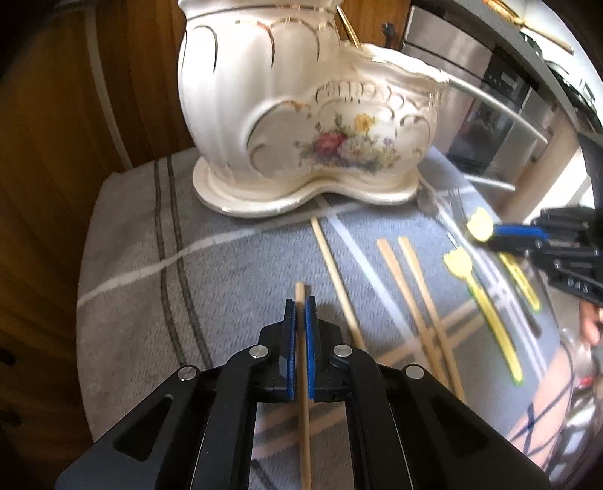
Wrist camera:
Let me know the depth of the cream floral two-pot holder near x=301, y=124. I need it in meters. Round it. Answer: around 0.10 m
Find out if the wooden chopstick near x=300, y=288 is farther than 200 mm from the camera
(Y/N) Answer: N
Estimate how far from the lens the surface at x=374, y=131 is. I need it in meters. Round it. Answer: around 0.11 m
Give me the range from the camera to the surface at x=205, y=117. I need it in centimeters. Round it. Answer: around 9 cm
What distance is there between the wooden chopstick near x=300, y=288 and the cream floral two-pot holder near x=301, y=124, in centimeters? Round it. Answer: around 9 cm
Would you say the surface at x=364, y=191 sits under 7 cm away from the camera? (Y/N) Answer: N
